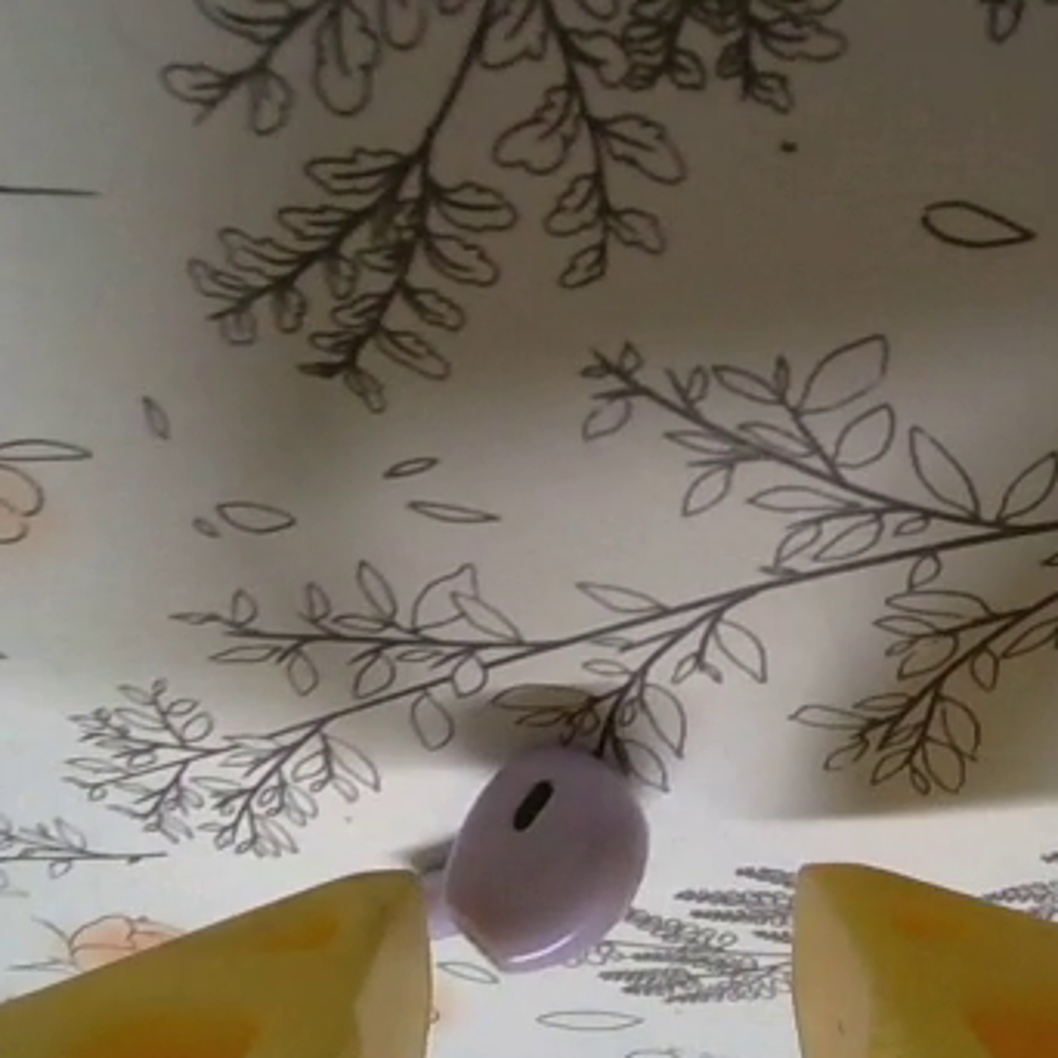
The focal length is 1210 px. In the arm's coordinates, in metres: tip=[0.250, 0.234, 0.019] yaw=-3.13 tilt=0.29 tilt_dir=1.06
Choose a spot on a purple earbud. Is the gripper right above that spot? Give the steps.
Purple earbud: at (542, 861)
Spot straight below the gripper: (612, 920)
Error right in the picture ≈ -0.005 m
Error up in the picture ≈ 0.008 m
Picture right, in the arm's axes = (cos(yaw), sin(yaw)) = (cos(-3.13), sin(-3.13)) = (-1.000, -0.012)
Picture up, in the arm's axes = (-sin(yaw), cos(yaw)) = (0.012, -1.000)
Move = error right × picture right + error up × picture up = -0.005 × (-1.000, -0.012) + 0.008 × (0.012, -1.000) = (0.005, -0.008) m
New position = tip + move = (0.250, 0.234) + (0.005, -0.008) = (0.255, 0.226) m
Distance to move = √(0.005² + (-0.008)²) = 0.009 m
Lined up (within 0.02 m)? 0.009 < 0.02, so yes
